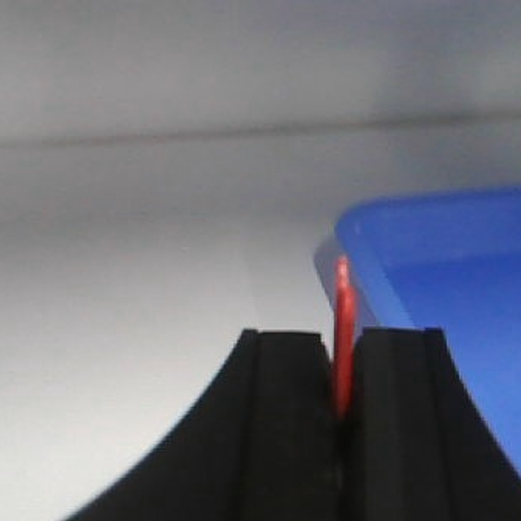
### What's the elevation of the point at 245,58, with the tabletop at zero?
Its height is 2.3 inches.

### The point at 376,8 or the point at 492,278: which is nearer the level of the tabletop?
It's the point at 492,278.

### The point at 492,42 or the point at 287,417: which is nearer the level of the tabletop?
It's the point at 492,42.

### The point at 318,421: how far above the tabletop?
It's 6.1 inches up.

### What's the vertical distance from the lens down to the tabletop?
It's 8.7 inches up.

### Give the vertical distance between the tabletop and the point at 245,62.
Its height is 2.2 inches.

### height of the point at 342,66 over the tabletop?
Its height is 2.0 inches.

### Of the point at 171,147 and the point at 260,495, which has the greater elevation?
The point at 260,495 is higher.

